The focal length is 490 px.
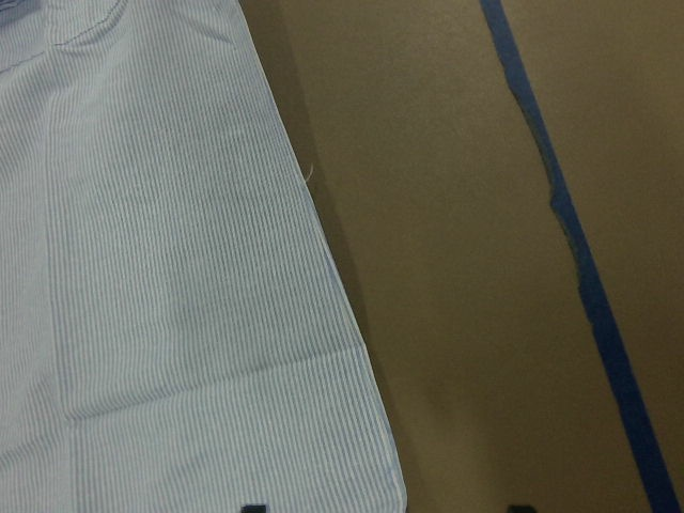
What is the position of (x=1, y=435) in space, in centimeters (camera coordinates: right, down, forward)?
(-18.8, 9.9, 27.0)

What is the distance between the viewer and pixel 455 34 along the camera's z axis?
0.862ft

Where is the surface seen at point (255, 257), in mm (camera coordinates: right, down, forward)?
(-46, 1, 259)

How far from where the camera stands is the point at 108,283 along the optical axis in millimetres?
277

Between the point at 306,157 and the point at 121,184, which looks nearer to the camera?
the point at 306,157

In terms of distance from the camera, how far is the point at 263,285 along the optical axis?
254mm

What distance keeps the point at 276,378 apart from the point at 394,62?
17.8cm

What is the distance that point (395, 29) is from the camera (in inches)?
10.74

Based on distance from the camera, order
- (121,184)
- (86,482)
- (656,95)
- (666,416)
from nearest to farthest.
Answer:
(666,416) → (656,95) → (86,482) → (121,184)

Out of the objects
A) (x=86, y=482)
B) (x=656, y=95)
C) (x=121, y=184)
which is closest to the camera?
(x=656, y=95)

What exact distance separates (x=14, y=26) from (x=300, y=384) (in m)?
0.332

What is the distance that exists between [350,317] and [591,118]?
0.488 feet

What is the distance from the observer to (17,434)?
0.268 meters

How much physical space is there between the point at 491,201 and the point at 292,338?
0.117 metres

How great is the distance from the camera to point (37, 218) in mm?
300

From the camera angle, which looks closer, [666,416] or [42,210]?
[666,416]

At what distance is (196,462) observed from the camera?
239 millimetres

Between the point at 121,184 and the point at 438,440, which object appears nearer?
the point at 438,440

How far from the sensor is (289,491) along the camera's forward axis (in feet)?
0.739

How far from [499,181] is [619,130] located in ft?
0.190

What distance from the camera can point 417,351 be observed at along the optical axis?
22.7 cm

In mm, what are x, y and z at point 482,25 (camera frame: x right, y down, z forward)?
(73, -121, 260)

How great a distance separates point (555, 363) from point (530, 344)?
0.012 meters
